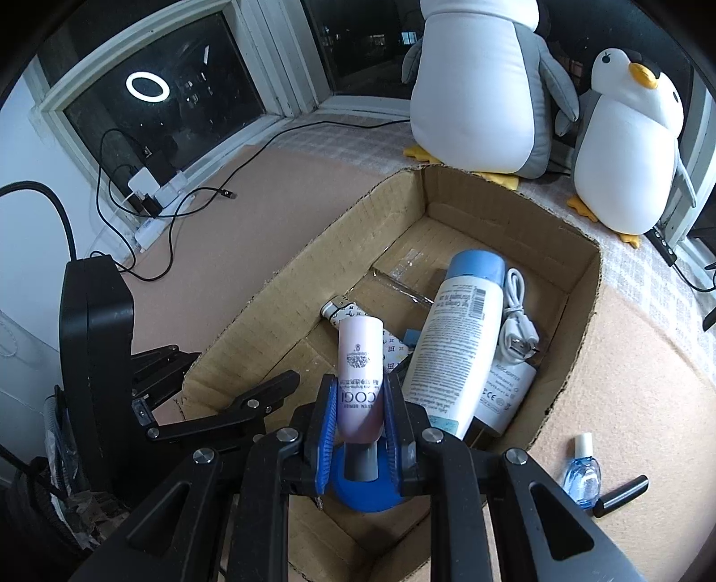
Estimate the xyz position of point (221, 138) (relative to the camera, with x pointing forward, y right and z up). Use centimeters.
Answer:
(45.6, -29.7, 37.1)

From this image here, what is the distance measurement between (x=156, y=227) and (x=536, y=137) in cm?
55.8

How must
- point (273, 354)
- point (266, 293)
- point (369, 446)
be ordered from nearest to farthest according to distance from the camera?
point (369, 446) < point (266, 293) < point (273, 354)

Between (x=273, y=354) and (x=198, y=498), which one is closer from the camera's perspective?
(x=198, y=498)

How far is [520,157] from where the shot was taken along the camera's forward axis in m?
0.223

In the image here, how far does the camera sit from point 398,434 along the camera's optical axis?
8.0cm

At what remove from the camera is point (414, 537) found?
118 mm

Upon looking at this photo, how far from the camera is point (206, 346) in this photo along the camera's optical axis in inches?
9.40

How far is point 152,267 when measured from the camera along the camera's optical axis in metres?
0.332

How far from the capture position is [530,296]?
0.614ft

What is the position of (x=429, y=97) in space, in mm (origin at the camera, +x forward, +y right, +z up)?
(226, 76, 231)

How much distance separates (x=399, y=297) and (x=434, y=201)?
101 millimetres

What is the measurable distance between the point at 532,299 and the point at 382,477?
16.7cm

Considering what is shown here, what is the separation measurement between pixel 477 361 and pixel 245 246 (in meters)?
0.270

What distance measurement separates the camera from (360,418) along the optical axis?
0.107 metres

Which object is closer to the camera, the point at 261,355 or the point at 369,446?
the point at 369,446

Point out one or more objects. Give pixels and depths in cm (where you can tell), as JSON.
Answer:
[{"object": "black stick", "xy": [622, 490]}, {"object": "pink tube", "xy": [360, 358], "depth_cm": 11.5}, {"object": "open cardboard box", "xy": [581, 286], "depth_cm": 15.1}, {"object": "power strip", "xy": [153, 230], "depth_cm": 36.4}, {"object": "small blue vial", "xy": [581, 474]}]

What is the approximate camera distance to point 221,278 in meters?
0.279
